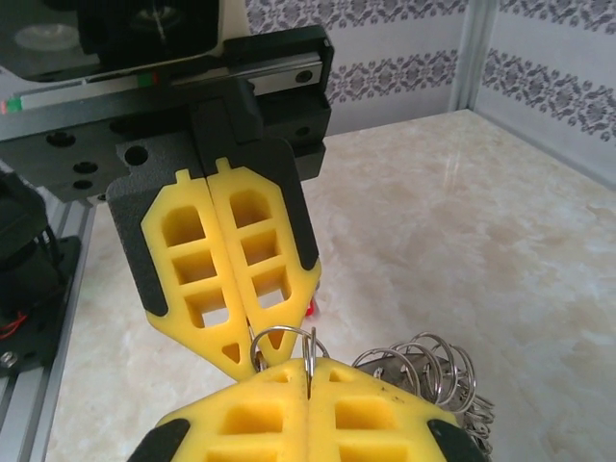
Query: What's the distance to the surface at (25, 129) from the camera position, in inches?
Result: 3.8
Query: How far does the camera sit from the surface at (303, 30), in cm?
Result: 12.1
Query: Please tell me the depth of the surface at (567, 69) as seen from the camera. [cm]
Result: 59.2
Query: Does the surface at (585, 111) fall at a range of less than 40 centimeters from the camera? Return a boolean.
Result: False
